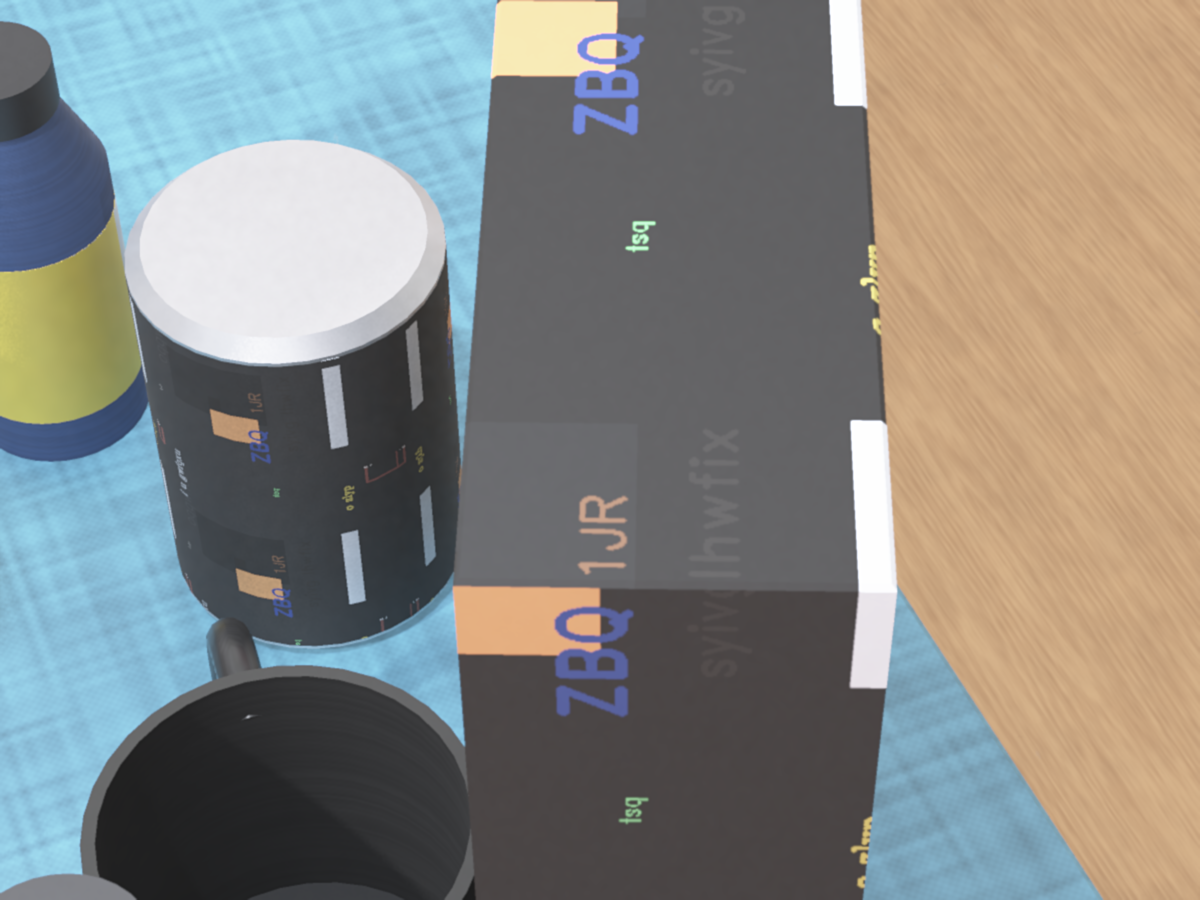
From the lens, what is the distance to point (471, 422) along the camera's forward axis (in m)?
0.387

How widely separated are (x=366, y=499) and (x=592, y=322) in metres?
0.269

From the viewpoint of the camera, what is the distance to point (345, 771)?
0.617 meters

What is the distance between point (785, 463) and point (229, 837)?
28.2cm

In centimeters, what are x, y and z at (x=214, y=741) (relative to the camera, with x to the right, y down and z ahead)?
(-8.3, 6.3, 60.1)

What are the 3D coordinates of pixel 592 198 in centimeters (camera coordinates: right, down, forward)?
(-0.1, -3.7, 41.8)

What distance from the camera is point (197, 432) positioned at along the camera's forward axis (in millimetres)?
648

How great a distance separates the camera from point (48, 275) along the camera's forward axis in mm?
697

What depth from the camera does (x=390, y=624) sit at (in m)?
0.698

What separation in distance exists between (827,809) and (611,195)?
0.096m

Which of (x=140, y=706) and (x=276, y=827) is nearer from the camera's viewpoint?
(x=276, y=827)

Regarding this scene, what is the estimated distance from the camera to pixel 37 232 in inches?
27.00

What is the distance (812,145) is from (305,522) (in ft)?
0.870

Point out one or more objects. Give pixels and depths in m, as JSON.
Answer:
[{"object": "mug", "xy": [283, 790], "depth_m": 0.622}]

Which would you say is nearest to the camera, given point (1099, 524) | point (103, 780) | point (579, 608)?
point (579, 608)

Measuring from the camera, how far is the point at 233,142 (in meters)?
0.830

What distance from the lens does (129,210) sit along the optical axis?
2.661 ft

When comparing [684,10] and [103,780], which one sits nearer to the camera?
[684,10]
